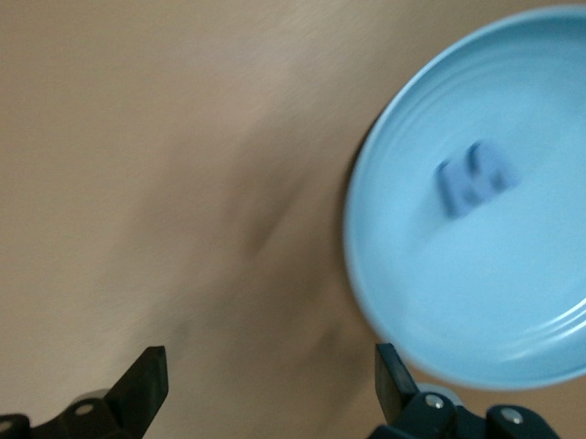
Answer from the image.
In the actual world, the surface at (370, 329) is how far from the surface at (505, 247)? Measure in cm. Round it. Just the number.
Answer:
9
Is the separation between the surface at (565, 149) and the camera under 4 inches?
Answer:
nope
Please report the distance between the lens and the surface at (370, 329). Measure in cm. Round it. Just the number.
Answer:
22
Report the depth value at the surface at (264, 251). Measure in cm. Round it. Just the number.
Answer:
21
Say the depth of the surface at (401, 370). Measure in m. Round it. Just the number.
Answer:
0.12
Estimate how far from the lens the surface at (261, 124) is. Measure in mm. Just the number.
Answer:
191
